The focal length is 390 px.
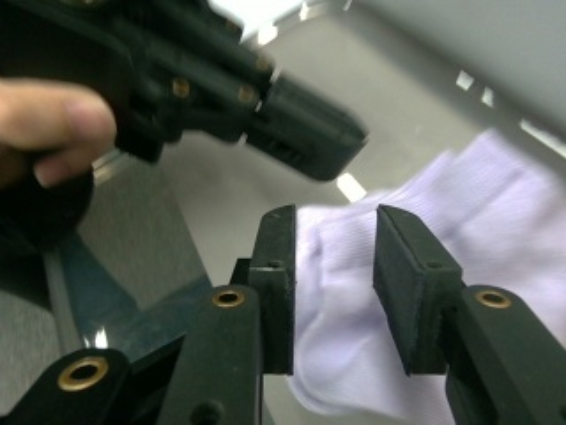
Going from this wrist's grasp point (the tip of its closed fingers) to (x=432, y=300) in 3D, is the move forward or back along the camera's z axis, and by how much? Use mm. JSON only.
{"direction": "back", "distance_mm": 42}

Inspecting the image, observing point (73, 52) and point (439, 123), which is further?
point (439, 123)

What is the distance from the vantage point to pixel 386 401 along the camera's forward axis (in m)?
0.095

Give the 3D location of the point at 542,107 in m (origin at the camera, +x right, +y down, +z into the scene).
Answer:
(0.115, -0.047, 0.164)

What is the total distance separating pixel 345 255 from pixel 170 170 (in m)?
0.136

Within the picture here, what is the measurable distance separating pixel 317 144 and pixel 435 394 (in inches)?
3.47

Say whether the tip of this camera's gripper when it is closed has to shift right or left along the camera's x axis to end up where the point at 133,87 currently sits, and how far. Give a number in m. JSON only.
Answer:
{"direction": "left", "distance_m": 0.061}

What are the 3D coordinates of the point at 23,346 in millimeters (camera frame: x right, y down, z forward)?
(-652, 337, 998)

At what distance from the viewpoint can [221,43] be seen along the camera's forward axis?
142 mm

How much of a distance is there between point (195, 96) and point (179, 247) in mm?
86

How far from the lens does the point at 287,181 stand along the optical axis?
0.631 feet

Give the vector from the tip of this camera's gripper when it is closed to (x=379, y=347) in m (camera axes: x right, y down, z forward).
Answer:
(0.012, 0.030, -0.008)

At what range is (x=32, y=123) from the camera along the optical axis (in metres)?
0.119

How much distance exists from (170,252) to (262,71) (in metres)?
0.097

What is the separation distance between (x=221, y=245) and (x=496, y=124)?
0.142m

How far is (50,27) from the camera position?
109 millimetres

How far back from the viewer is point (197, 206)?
0.654 feet

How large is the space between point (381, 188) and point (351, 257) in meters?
0.070

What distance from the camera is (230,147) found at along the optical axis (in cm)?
21.5

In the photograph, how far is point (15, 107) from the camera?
4.58 inches

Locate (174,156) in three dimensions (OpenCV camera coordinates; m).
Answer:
(-0.062, -0.032, 0.223)

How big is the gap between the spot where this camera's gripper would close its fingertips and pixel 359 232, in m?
0.010

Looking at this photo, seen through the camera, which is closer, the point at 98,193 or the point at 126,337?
the point at 126,337

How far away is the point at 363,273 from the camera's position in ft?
0.373

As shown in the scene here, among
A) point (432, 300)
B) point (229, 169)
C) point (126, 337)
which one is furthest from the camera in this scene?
point (229, 169)

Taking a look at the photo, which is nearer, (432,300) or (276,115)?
(432,300)

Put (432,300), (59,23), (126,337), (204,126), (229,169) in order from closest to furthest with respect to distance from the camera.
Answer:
1. (432,300)
2. (59,23)
3. (204,126)
4. (126,337)
5. (229,169)
